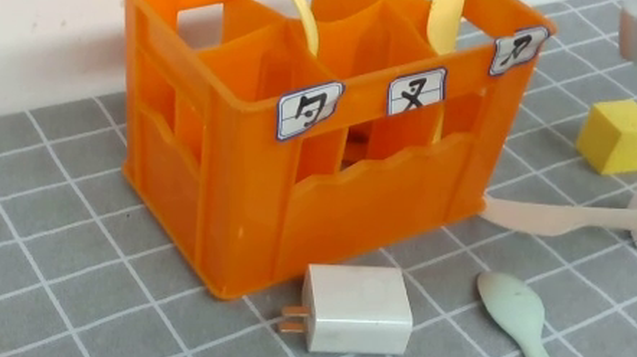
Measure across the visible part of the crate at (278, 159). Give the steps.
Physical size ≈ 23.7 cm
Opposite edges: (128, 143), (528, 78)
Size in pixels = sqrt((528 - 128)^2 + (143 - 78)^2) = 405 px
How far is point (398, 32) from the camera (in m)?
0.497
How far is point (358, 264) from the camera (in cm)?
53.3
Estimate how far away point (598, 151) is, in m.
0.615
